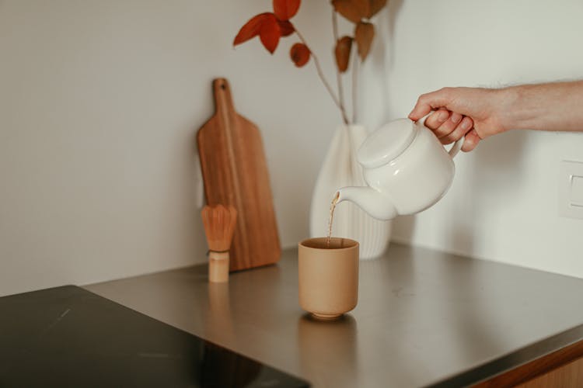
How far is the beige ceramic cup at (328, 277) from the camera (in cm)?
102.4
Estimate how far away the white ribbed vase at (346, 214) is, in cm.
138.6
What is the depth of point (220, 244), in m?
1.23
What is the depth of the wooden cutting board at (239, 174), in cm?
134.6
